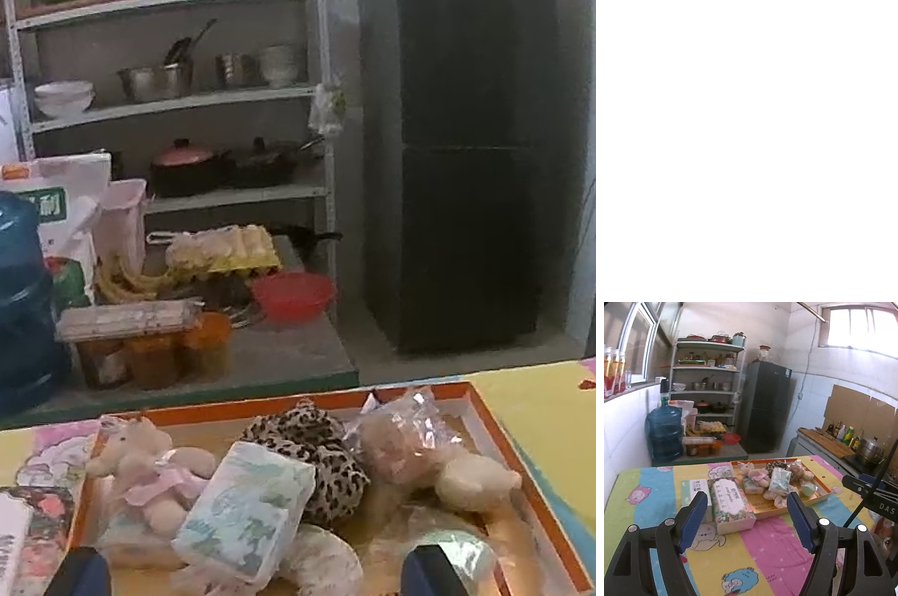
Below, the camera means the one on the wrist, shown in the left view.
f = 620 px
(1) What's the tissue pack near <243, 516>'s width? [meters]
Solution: Looks like 0.056 metres.
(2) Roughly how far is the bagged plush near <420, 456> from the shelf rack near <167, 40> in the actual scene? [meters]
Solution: Roughly 2.104 metres in a straight line.
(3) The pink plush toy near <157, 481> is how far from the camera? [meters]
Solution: Around 0.360 metres.
